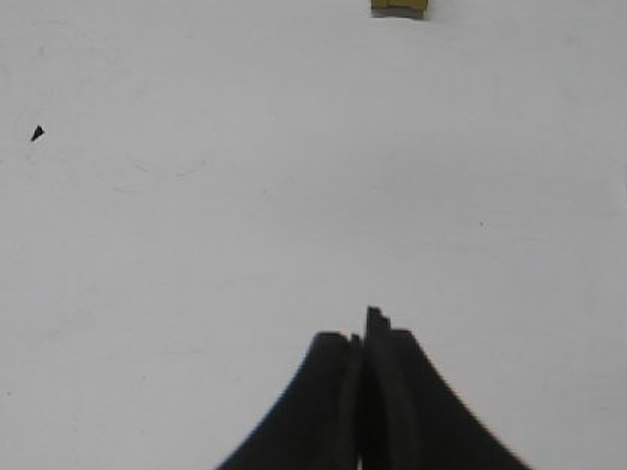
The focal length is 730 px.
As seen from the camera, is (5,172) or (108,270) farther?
(5,172)

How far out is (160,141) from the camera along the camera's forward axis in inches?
15.20

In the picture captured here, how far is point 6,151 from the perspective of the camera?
0.379 meters

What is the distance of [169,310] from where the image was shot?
1.108 ft

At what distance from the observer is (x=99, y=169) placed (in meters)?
0.375

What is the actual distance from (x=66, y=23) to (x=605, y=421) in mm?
352

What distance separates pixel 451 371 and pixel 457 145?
0.129m

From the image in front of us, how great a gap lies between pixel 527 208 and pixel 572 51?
12.3 cm

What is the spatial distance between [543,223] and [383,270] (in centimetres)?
8.8

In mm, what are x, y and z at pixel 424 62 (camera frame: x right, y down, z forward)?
(65, -101, 423)

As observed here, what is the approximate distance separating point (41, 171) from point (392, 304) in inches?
7.32

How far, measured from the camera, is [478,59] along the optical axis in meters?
0.427

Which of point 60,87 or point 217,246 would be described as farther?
point 60,87

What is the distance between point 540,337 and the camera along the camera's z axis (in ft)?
1.103

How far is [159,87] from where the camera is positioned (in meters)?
0.405

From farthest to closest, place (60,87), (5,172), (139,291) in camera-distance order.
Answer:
(60,87), (5,172), (139,291)

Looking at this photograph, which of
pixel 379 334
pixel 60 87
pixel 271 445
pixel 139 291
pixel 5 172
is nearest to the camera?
pixel 271 445

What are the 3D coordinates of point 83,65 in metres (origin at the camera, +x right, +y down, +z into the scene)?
(-0.126, -0.093, 0.411)

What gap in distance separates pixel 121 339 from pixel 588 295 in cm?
21.7

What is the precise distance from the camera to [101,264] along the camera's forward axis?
34.8cm

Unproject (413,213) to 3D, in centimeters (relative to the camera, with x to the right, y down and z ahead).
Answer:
(5.1, -1.1, 36.9)

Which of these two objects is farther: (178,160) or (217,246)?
(178,160)

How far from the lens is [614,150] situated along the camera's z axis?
15.54 inches
